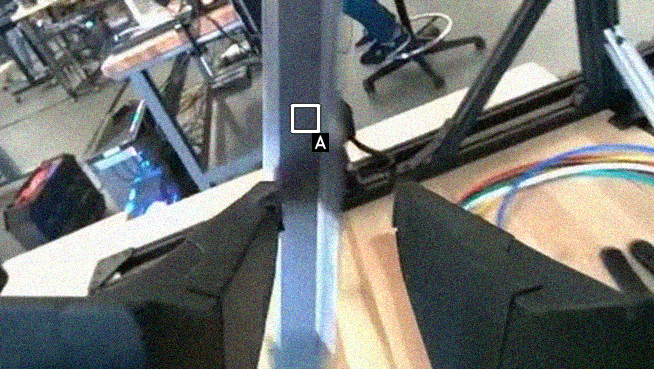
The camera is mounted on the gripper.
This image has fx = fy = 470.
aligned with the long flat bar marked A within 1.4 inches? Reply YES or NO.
YES
